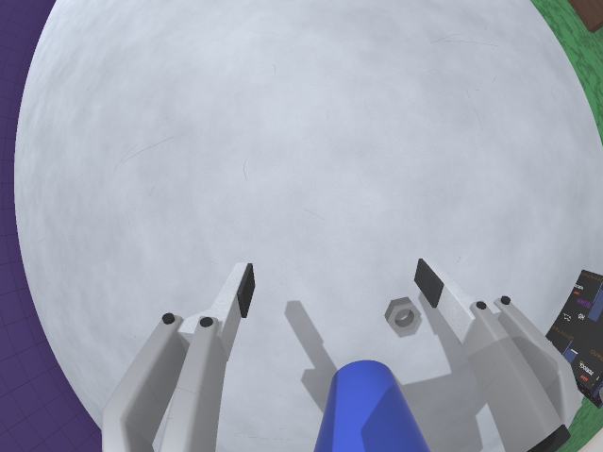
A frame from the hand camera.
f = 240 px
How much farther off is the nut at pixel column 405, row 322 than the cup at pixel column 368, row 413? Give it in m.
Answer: 0.046 m
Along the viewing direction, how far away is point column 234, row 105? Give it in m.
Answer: 0.145 m
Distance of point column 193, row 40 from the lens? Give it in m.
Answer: 0.146 m
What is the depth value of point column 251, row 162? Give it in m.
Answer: 0.146 m
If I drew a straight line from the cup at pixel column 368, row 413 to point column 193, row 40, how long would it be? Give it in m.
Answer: 0.281 m
